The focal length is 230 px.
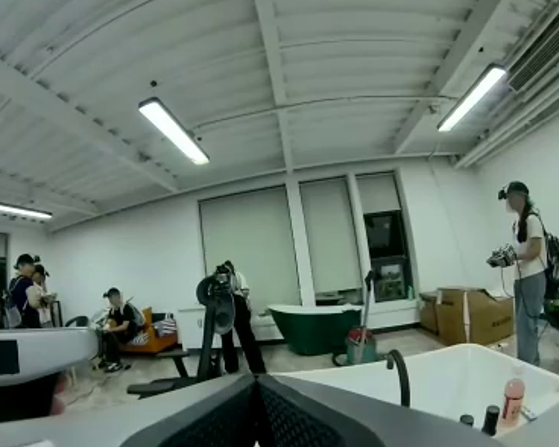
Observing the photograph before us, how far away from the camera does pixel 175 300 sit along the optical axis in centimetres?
337.2

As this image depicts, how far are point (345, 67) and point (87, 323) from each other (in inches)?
215.57

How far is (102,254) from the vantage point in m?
3.614

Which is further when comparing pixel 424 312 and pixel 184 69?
pixel 424 312

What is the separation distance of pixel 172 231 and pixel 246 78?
8.853 feet

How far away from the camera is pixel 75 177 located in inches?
102.31

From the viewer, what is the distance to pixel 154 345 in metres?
2.666

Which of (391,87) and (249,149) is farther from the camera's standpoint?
(249,149)

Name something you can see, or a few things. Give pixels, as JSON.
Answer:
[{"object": "tub", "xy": [532, 420]}]

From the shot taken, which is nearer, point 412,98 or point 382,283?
point 412,98

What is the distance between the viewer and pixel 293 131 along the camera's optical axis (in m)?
2.870

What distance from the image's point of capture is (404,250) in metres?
3.409

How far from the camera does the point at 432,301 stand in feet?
8.542

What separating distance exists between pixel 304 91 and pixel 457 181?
2.929 meters

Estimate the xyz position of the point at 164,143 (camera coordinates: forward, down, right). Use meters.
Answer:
(2.565, -1.011, -1.371)

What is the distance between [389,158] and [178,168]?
10.759 ft

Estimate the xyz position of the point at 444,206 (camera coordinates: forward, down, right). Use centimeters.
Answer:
(326.9, -34.0, 259.3)

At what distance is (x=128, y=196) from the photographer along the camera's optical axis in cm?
360.4
